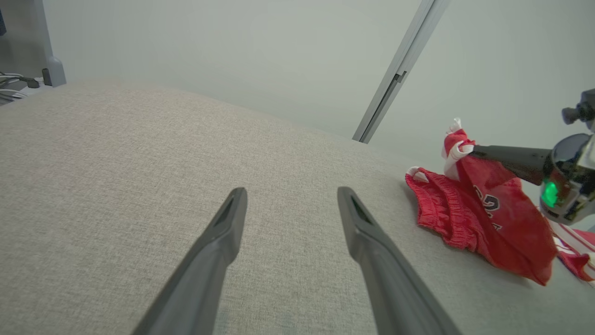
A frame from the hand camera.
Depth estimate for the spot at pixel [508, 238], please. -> about 24.7 centimeters
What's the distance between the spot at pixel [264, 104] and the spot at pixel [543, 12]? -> about 81.3 centimeters
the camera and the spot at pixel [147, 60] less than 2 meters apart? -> yes
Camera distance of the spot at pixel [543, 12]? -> about 56.2 centimeters
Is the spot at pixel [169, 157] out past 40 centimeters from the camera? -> no
